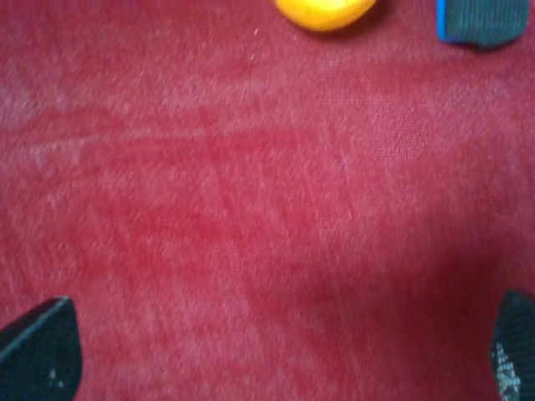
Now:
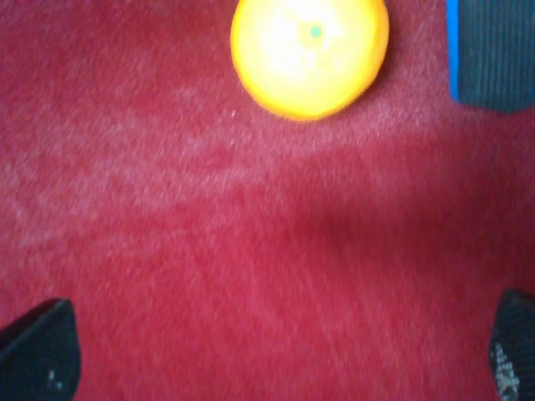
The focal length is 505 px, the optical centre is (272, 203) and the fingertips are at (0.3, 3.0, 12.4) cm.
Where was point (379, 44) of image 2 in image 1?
out of view
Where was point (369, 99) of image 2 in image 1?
[370, 32]
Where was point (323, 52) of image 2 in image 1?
out of view
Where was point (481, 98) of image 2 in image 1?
[463, 29]
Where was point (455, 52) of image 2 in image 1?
out of view
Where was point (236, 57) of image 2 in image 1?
out of view
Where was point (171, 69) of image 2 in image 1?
out of view
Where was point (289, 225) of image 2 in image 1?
[296, 134]
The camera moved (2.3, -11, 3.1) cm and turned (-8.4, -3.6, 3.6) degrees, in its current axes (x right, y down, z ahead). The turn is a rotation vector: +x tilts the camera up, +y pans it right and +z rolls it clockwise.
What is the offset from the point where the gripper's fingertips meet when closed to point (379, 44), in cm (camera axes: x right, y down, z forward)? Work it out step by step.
Match in image 1: out of view, so can't triangulate
Depth by eye ≈ 22.3 cm
Right of the camera = (x - centre x) * depth / focal length = (379 - 272) * 22.3 / 505 = 4.7 cm
Down from the camera = (y - centre y) * depth / focal length = (44 - 203) * 22.3 / 505 = -7.0 cm
Offset = (right, down, depth) - fingertips = (4.7, -7.0, 22.3) - (0.3, 3.0, 12.4) = (4.4, -10.0, 9.9) cm
Between the fingers? no
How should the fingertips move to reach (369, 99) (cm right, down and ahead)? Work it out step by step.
Match in image 1: (370, 32)
Lens distortion: small
Without the rotation = (370, 32) rotated by (8.4, 3.6, -3.6) degrees = (397, -66)
Shift in y = -66 - 99 = -165 px
Pixels from centre = -66 - 203 = -269 px
Depth = (focal length * move down - pixels from centre * move ahead) / shift = (505 * (-11) - (-269) * 3.1) / (-165) = (-5555 - (-833.9)) / (-165) = -4721.1 / (-165) = 28.6 cm
Right of the camera = (x - centre x) * depth / focal length = (369 - 272) * 28.6 / 505 = 5.5 cm
Down from the camera = (y - centre y) * depth / focal length = (99 - 203) * 28.6 / 505 = -5.9 cm
Offset = (right, down, depth) - fingertips = (5.5, -5.9, 28.6) - (0.3, 3.0, 12.4) = (5.2, -8.9, 16.2) cm
Between the fingers? no
